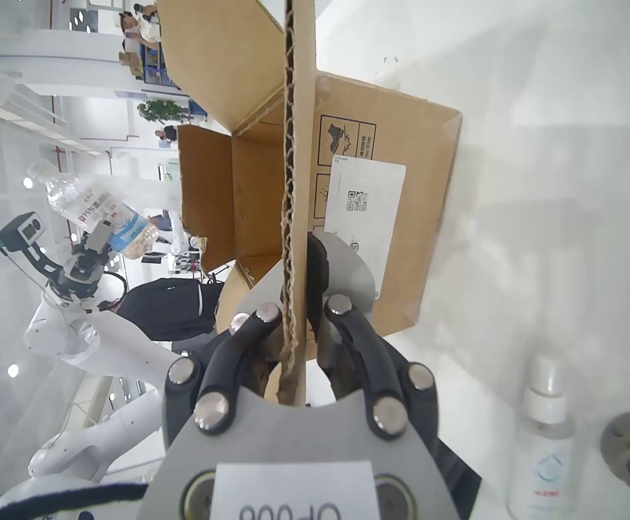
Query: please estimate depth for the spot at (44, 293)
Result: 357 mm.
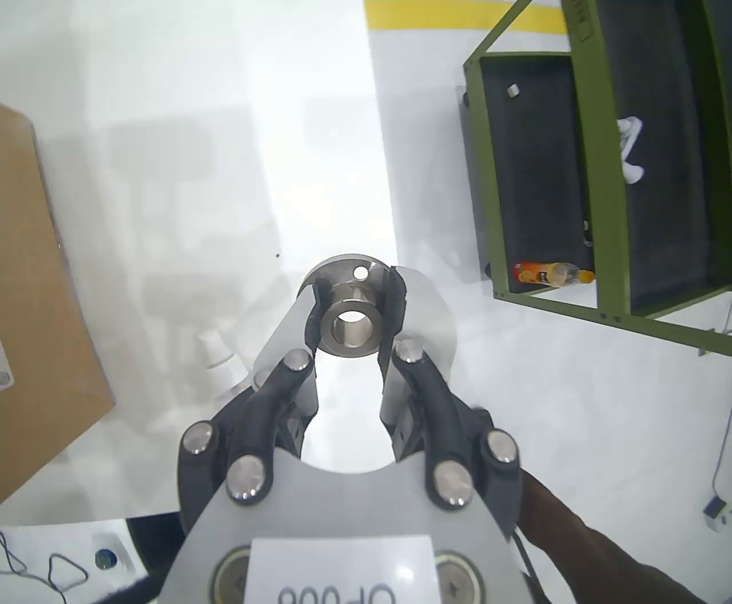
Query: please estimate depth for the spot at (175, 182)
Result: 203 mm.
